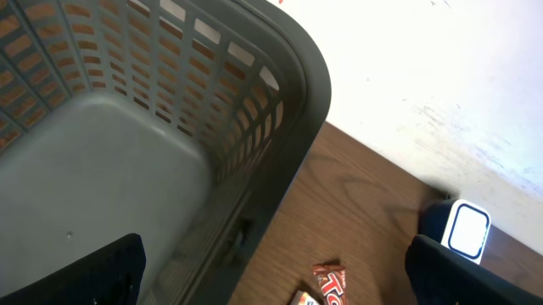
> Give me the fingertip distance to the grey plastic lattice basket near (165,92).
[A] 30.8 centimetres
[B] 107.1 centimetres
[C] 16.5 centimetres
[D] 57.4 centimetres
A
